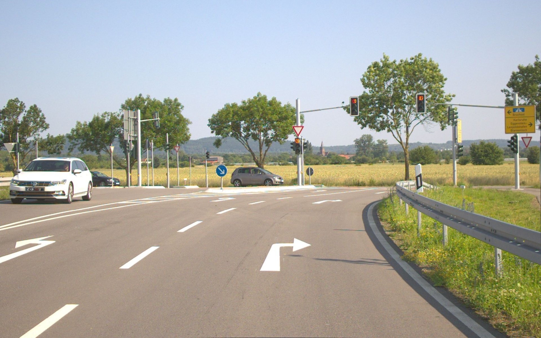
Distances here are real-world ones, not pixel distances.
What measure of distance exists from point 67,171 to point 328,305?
72.9 ft

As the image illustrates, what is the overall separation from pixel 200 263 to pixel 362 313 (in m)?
4.39

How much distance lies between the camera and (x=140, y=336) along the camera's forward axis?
7.98m

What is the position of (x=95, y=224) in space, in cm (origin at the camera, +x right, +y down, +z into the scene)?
(-365, 123, 2032)

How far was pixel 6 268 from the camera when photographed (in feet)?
40.9

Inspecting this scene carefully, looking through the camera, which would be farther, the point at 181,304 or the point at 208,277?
the point at 208,277

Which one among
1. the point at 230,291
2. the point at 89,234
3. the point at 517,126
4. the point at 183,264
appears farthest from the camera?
the point at 517,126

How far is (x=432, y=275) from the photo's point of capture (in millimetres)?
11673

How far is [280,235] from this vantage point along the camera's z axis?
18.1 metres

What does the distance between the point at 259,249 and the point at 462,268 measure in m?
4.18

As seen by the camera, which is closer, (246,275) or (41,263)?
(246,275)

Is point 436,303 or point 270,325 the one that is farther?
point 436,303

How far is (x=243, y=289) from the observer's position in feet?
35.9

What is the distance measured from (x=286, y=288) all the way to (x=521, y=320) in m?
2.95

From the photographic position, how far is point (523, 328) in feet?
27.8

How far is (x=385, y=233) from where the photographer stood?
1885 cm

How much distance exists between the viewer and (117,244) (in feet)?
52.9

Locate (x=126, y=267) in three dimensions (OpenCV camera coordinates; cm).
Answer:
(-189, 135, 1284)

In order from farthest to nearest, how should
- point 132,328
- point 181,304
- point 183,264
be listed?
point 183,264
point 181,304
point 132,328

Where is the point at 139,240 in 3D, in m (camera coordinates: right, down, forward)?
(-2.23, 1.29, 16.61)

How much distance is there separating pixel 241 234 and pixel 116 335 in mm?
10156

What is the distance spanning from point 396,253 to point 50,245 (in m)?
5.53

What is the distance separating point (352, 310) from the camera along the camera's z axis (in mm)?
9467
